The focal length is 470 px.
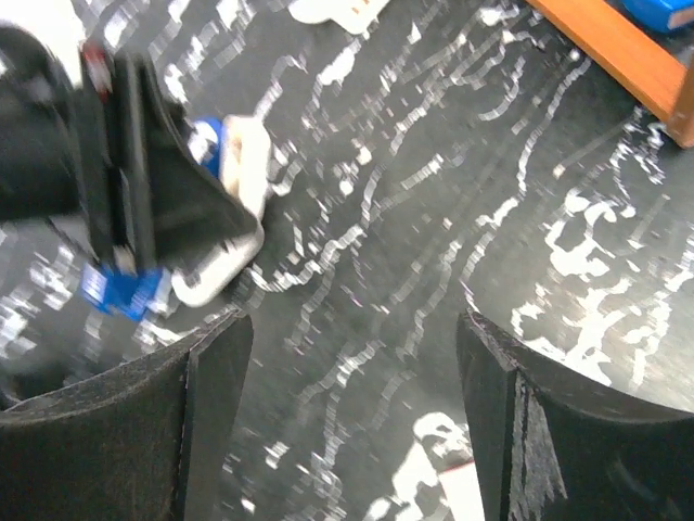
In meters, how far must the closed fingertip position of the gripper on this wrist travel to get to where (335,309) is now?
0.13

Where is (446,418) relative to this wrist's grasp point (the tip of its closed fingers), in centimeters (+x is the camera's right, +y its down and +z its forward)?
(5.0, 6.2, 8.7)

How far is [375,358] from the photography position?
260mm

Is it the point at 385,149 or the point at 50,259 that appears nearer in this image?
the point at 385,149

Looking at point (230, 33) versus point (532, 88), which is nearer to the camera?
point (532, 88)

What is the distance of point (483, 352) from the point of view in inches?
4.35

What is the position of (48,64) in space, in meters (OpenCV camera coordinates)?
(-0.133, -0.087, 0.217)

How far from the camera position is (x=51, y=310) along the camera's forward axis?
38.9 centimetres

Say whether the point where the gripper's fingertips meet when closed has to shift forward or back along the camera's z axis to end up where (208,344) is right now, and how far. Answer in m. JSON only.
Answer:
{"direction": "back", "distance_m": 0.034}

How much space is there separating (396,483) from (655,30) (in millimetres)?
257

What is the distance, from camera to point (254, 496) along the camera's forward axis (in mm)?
276

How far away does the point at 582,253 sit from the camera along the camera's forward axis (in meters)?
0.22

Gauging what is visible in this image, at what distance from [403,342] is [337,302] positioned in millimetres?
47

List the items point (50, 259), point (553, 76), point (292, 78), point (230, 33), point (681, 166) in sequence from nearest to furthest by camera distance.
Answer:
1. point (681, 166)
2. point (553, 76)
3. point (292, 78)
4. point (230, 33)
5. point (50, 259)

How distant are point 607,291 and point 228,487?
0.789ft

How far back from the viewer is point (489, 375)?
0.343 ft

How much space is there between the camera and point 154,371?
95mm

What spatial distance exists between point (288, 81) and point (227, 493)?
268 millimetres

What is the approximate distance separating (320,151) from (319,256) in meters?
0.07

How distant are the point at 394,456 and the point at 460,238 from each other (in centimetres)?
12.1

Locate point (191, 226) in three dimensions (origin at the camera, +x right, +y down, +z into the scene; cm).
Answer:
(-8.2, -1.8, 25.5)

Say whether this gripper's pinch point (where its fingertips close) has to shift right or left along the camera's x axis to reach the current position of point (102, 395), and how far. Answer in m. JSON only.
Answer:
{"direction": "left", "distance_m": 0.043}

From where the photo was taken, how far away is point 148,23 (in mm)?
411

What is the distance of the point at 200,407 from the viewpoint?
109 millimetres

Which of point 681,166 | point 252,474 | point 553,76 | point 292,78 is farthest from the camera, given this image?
point 292,78

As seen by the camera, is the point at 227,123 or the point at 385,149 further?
the point at 227,123

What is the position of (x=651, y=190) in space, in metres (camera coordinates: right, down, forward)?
(0.146, -0.034, 0.216)
